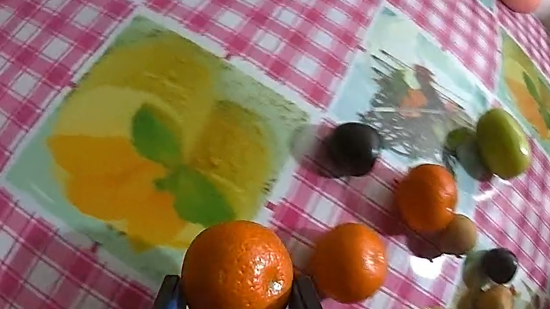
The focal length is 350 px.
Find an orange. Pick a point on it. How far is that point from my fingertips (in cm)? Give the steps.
Where the fingertips would meet: at (232, 283), depth ≈ 13.1 cm
Orange: at (238, 270), depth ≈ 10.4 cm
Forward = object depth - fingertip depth = 10.4 - 13.1 = -2.7 cm
Right of the fingertips ≈ 0.2 cm
Down from the fingertips ≈ -1.1 cm
Total distance = sqrt(forward^2 + right^2 + down^2) = sqrt((-2.7)^2 + 0.2^2 + (-1.1)^2) = 2.9 cm
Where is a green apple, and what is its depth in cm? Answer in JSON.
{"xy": [504, 148], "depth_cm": 17.9}
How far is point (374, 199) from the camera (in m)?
0.179
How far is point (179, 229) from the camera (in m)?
0.155
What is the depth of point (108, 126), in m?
0.159
